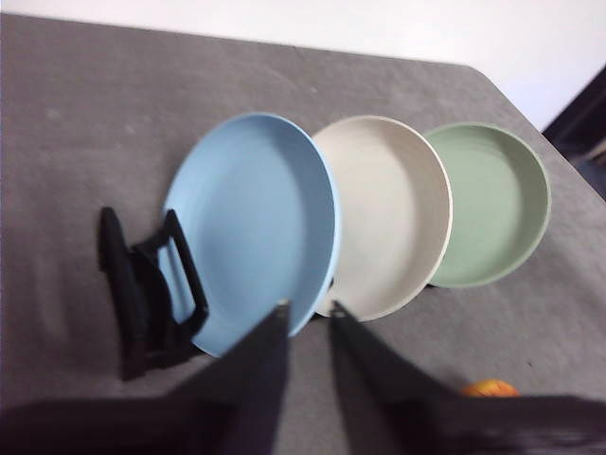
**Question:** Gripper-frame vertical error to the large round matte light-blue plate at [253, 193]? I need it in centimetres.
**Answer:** It's 3.2 cm down.

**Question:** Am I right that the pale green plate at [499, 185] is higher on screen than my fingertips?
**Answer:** Yes.

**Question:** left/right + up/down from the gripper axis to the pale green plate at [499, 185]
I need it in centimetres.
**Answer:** Shift 22.3 cm to the right and 5.9 cm down.

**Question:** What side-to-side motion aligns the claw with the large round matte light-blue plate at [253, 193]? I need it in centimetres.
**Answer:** Looks like 5.0 cm to the left.

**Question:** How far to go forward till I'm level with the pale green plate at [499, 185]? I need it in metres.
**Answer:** 0.380 m forward.

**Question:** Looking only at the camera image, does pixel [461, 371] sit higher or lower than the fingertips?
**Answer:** Pixel [461, 371] is lower in the camera image.

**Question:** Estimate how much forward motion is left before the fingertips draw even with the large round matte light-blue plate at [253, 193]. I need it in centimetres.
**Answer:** About 24.9 cm, forward only.

